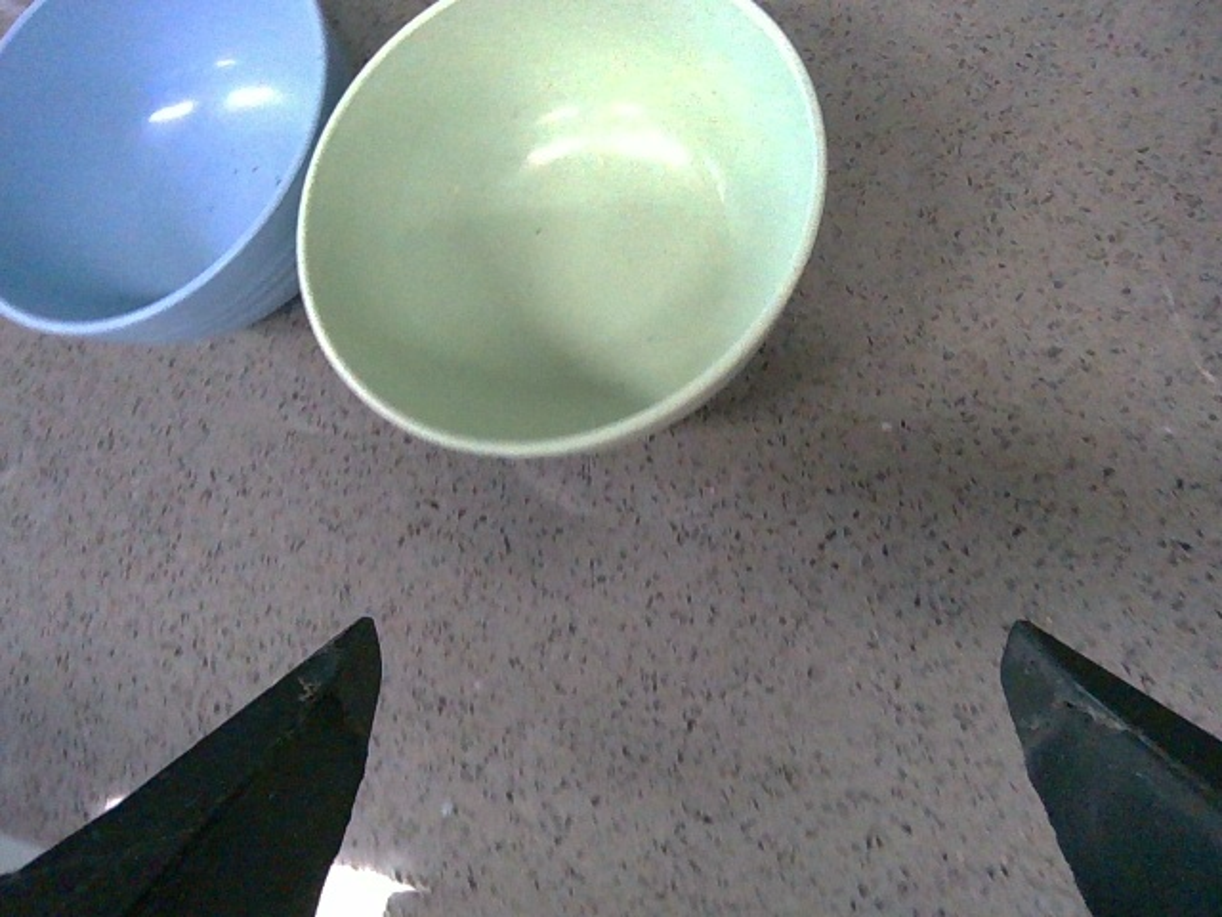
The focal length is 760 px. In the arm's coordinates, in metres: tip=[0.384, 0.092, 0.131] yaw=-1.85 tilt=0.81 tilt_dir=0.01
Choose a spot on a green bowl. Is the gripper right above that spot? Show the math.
Green bowl: pixel (562, 209)
Spot straight below the gripper: (755, 648)
Error right in the picture ≈ -0.057 m
Error up in the picture ≈ 0.137 m
Picture right, in the arm's axes = (cos(yaw), sin(yaw)) = (cos(-1.85), sin(-1.85)) = (-0.276, -0.961)
Picture up, in the arm's axes = (-sin(yaw), cos(yaw)) = (0.961, -0.276)
Move = error right · picture right + error up · picture up = -0.057 · (-0.276, -0.961) + 0.137 · (0.961, -0.276) = (0.147, 0.017) m
Target = tip + move = (0.384, 0.092) + (0.147, 0.017) = (0.531, 0.109) m
Distance to move = √(0.147² + 0.017²) = 0.148 m
Lined up (within 0.02 m)? 0.148 ≥ 0.02, so no
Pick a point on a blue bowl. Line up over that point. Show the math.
Blue bowl: pixel (163, 119)
Spot straight below the gripper: (755, 648)
Error right in the picture ≈ -0.210 m
Error up in the picture ≈ 0.187 m
Picture right, in the arm's axes = (cos(yaw), sin(yaw)) = (cos(-1.85), sin(-1.85)) = (-0.276, -0.961)
Picture up, in the arm's axes = (-sin(yaw), cos(yaw)) = (0.961, -0.276)
Move = error right · picture right + error up · picture up = -0.210 · (-0.276, -0.961) + 0.187 · (0.961, -0.276) = (0.238, 0.150) m
Target = tip + move = (0.384, 0.092) + (0.238, 0.150) = (0.622, 0.242) m
Distance to move = √(0.238² + 0.150²) = 0.281 m
Lined up before moving (within 0.02 m)? 0.281 ≥ 0.02, so no
